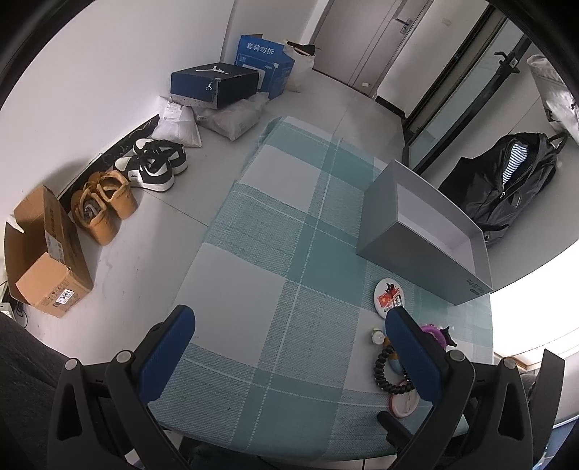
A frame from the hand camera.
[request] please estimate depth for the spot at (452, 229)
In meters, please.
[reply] 0.254 m
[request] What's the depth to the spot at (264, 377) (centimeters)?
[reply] 13.9 cm
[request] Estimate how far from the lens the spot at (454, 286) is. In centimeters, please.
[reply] 20.3 cm
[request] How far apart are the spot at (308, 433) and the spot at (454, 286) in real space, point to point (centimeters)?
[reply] 21.5 cm
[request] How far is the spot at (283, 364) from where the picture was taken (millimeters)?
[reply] 148 mm
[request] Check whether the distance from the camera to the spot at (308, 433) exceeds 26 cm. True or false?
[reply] false
